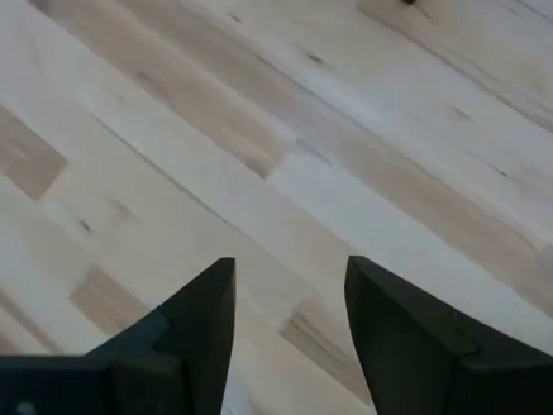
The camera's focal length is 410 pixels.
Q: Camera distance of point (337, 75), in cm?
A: 33.3
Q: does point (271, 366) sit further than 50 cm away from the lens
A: no
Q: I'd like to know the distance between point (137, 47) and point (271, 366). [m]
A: 0.286
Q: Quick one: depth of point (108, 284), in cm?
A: 33.3
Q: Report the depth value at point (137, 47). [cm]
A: 34.9
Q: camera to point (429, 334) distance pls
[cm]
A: 6.6
